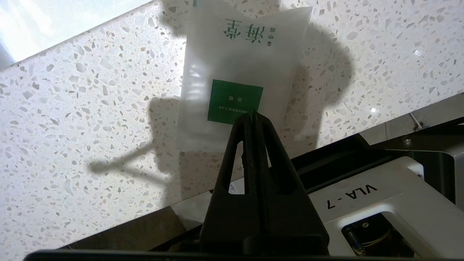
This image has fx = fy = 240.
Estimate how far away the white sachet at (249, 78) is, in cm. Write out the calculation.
True size ≈ 6.4 cm
Edges: (183, 71), (292, 84)
Apparent size = √((292 − 183)² + (84 − 71)²) = 110 px
Depth = focal length × true size ÷ apparent size = 240 × 6.4 ÷ 110 = 14.0 cm
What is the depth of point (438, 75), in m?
0.160
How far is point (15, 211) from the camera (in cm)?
17.3
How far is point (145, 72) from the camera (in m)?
0.140
